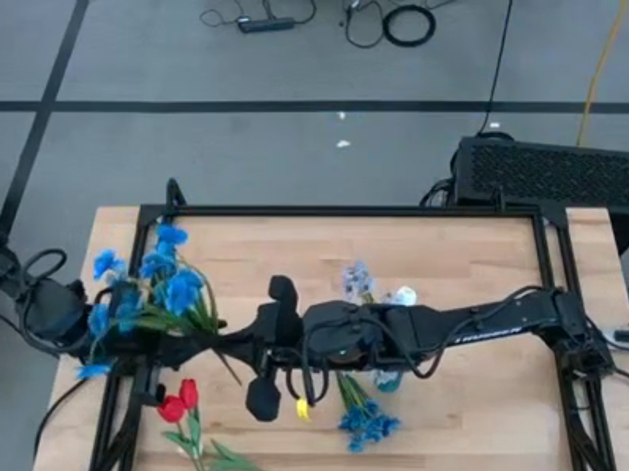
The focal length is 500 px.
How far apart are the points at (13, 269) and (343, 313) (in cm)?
48.7
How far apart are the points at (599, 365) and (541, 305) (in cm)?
35.2
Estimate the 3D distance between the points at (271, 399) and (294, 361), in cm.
5.5
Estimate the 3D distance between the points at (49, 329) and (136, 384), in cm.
11.6
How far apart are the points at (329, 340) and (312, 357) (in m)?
0.09
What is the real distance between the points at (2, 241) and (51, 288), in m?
0.30
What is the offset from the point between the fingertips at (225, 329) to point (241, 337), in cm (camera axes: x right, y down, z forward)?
1.7, 1.2, 1.6
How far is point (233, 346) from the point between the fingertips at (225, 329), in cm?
2.6
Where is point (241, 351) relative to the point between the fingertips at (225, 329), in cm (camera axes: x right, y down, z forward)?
2.0, 2.8, 0.1
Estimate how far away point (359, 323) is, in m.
0.55
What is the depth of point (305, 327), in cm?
62.7
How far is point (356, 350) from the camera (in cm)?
56.5
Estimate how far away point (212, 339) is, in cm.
62.7
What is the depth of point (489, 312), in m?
0.63
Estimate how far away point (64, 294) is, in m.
0.57
